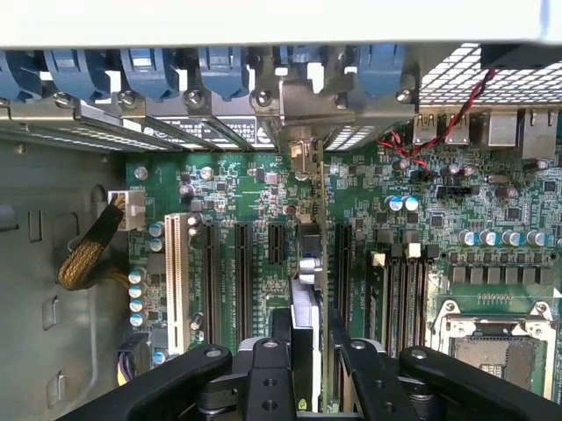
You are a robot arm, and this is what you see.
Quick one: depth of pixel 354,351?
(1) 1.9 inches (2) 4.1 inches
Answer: 2
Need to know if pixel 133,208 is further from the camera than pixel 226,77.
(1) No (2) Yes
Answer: 2
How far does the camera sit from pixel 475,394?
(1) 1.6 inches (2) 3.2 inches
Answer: 2
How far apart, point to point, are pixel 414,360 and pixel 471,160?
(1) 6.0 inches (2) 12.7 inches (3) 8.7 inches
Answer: 1
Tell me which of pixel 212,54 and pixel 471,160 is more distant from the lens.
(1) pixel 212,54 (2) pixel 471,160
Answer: 2
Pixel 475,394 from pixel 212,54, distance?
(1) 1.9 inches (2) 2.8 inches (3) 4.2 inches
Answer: 3
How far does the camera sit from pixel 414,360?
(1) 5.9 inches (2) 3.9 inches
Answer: 2
